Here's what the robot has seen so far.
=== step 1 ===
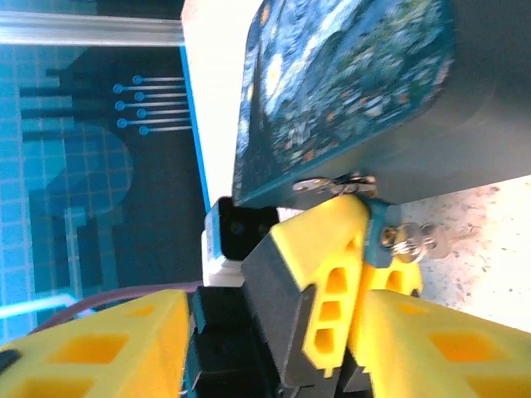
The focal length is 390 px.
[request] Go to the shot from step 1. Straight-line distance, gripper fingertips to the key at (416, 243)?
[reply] 7.2 centimetres
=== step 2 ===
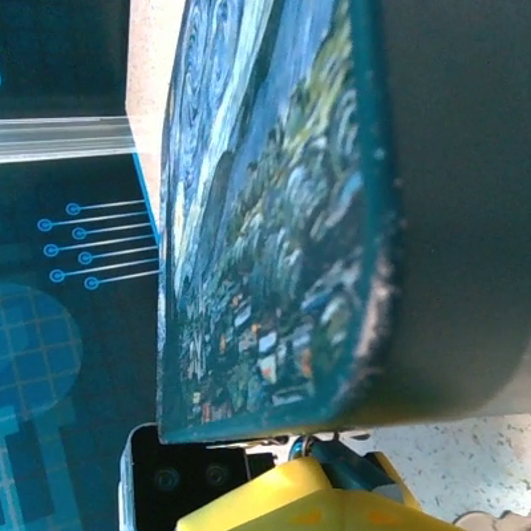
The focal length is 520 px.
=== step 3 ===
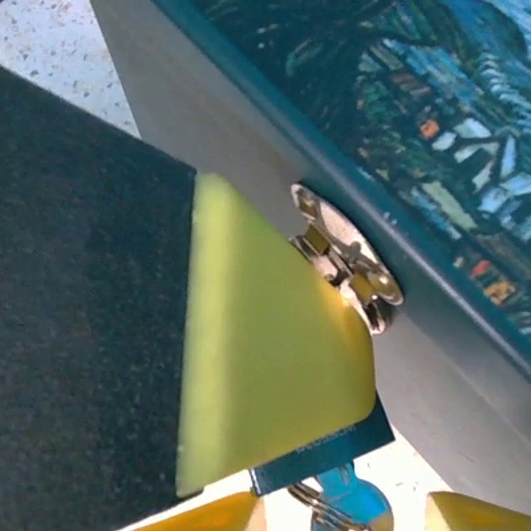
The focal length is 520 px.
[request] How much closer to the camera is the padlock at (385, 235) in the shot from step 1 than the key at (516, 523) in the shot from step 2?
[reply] 3.8 centimetres
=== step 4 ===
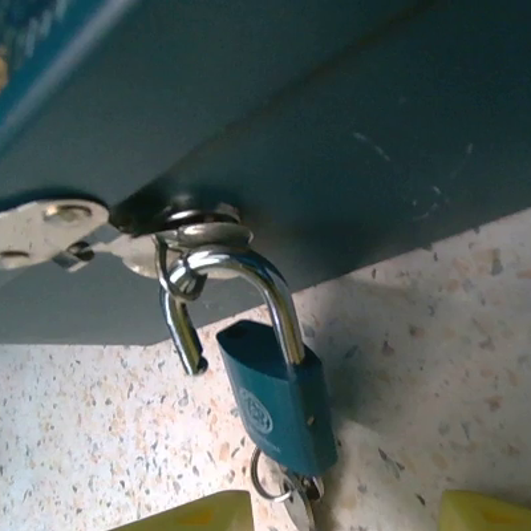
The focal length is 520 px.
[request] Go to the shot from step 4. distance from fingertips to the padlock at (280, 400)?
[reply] 2.4 centimetres
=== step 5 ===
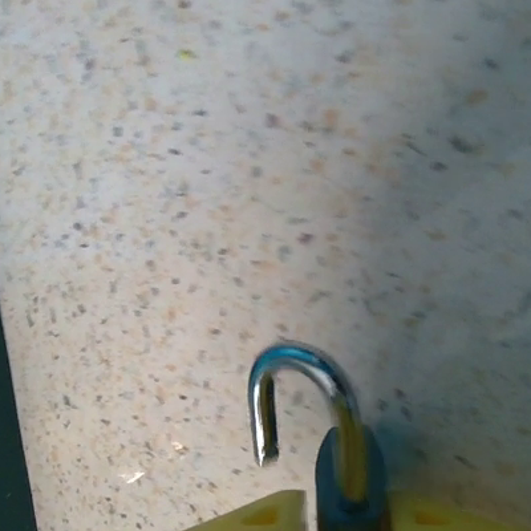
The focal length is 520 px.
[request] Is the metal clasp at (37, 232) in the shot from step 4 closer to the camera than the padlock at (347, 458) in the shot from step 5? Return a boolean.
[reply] true
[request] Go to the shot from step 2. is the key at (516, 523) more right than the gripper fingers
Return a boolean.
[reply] true
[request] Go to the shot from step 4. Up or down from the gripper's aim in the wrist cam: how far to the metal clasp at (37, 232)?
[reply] up by 5.5 centimetres
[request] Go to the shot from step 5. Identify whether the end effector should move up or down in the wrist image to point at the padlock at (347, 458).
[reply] up
